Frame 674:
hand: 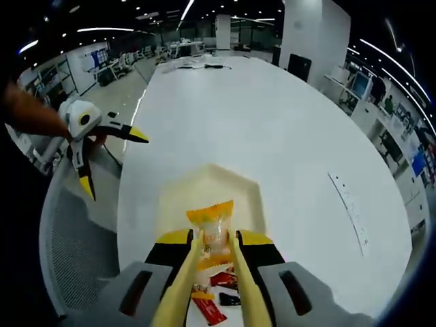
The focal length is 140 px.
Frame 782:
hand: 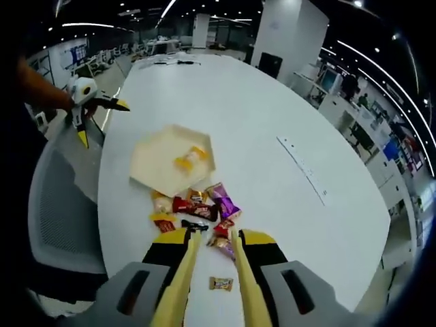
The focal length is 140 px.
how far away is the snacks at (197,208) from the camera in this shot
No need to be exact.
Depth: 11 inches.
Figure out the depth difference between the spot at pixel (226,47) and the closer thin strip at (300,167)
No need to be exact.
Depth difference is 159 inches.
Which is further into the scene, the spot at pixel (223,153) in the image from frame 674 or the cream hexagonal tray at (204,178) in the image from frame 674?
The spot at pixel (223,153) in the image from frame 674.
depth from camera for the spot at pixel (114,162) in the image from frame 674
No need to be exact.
I'd estimate 14 inches.
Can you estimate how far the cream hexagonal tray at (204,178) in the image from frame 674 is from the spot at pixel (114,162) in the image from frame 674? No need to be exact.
My estimate is 11 inches.
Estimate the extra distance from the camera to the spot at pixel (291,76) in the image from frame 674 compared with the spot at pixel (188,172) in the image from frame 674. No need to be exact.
The spot at pixel (291,76) in the image from frame 674 is farther by 22 inches.
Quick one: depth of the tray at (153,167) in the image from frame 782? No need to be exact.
Approximately 13 inches.
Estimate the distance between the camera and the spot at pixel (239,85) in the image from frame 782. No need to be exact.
The camera is 29 inches from the spot at pixel (239,85) in the image from frame 782.
